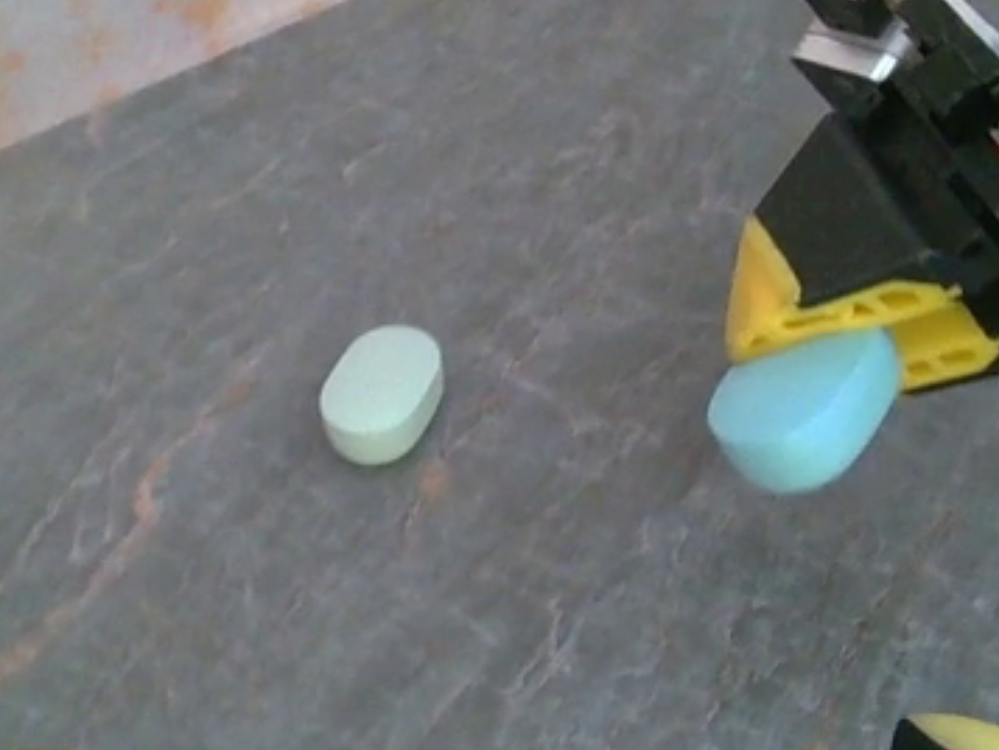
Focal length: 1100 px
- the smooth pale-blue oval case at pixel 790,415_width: 5.1 centimetres.
